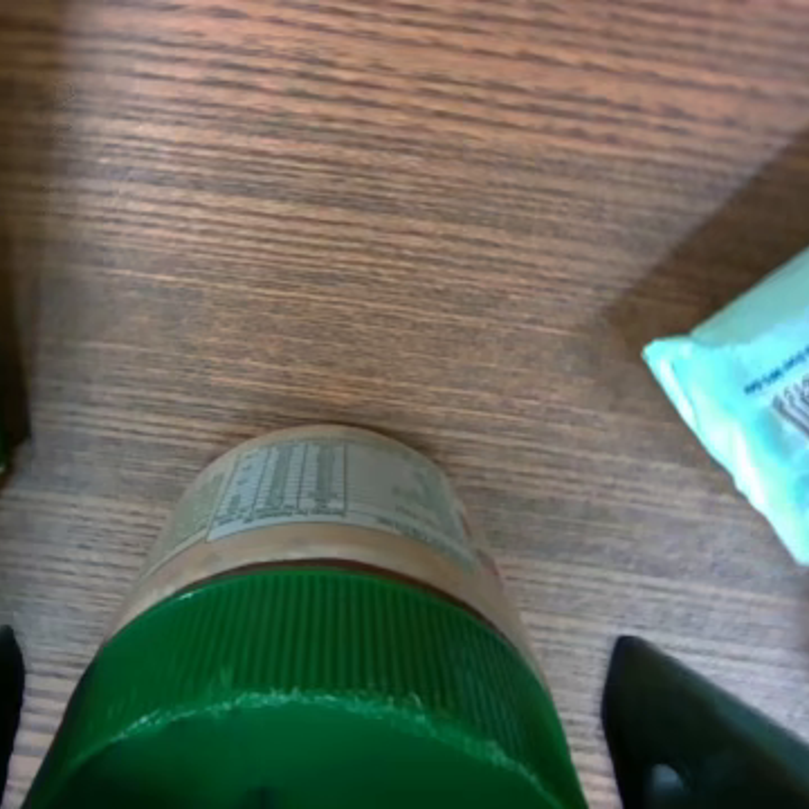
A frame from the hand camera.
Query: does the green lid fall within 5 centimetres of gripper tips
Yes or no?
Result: Yes
